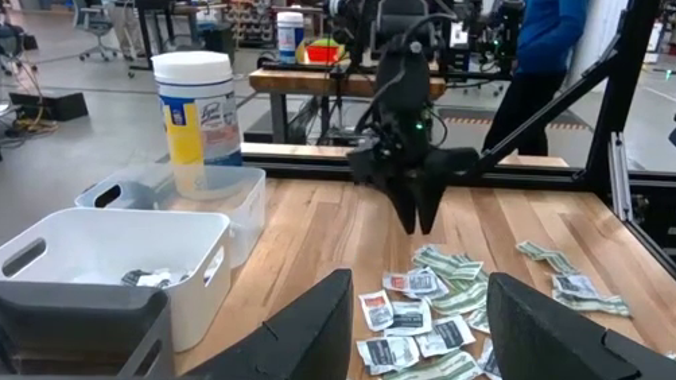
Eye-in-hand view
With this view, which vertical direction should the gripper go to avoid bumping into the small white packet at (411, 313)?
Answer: Up
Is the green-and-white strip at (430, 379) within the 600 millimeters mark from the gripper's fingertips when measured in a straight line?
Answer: Yes
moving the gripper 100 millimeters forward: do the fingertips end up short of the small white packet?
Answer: Yes
